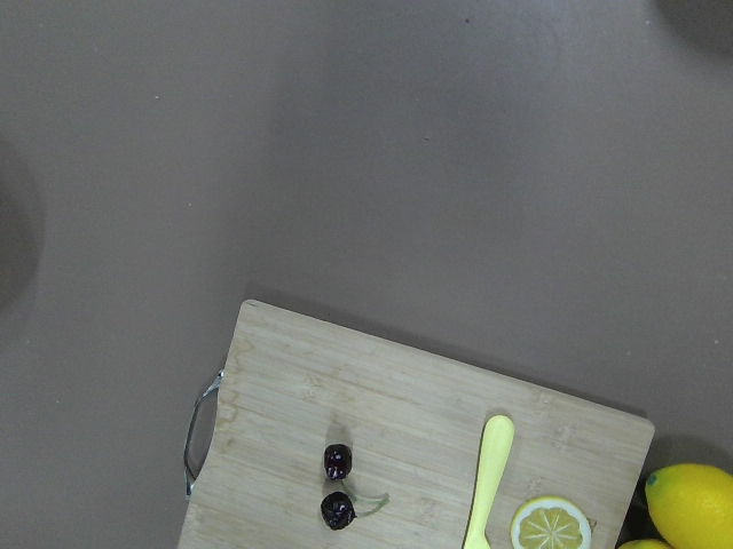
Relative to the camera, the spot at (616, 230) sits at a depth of 40.1 cm.
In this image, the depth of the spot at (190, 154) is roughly 43.7 cm.
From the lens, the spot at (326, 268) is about 43.0 cm away.
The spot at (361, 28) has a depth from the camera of 41.5 cm.
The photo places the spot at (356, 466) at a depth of 42.6 cm.
